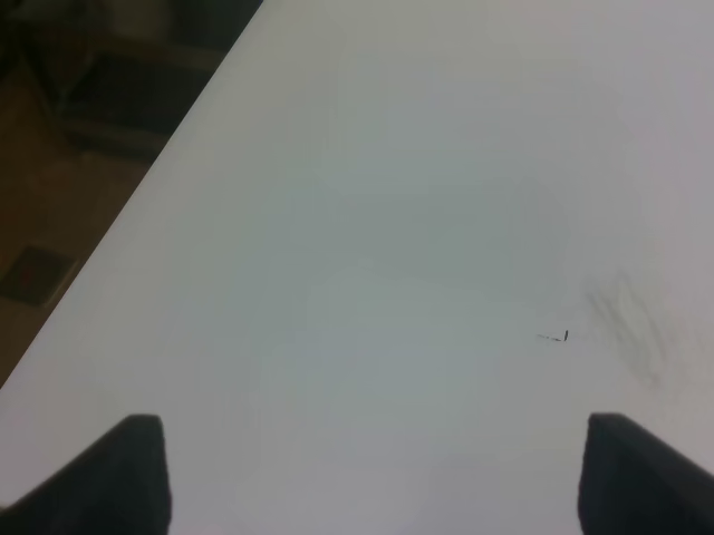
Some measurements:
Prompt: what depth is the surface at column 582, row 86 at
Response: approximately 0.533 m

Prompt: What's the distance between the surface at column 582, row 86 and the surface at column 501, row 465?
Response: approximately 0.310 m

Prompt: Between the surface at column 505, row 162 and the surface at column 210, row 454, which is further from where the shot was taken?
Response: the surface at column 505, row 162

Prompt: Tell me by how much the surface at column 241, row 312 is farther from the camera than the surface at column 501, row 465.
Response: approximately 0.063 m

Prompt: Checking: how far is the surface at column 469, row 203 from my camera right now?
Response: approximately 0.480 m

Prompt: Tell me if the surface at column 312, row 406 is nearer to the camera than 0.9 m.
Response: yes

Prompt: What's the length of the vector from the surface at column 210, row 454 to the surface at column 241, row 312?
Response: approximately 0.094 m

